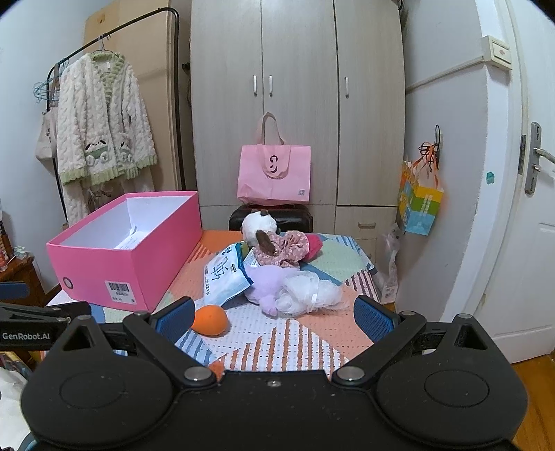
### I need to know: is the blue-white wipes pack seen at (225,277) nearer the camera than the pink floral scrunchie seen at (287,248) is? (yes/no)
Yes

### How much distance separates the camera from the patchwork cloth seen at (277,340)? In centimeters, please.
30.8 cm

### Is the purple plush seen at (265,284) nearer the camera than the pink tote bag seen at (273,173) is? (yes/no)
Yes

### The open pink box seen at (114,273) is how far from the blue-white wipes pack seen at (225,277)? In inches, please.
6.5 in

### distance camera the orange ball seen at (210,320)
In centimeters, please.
30.6 cm

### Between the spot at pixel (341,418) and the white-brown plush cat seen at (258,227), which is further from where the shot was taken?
The white-brown plush cat seen at (258,227)

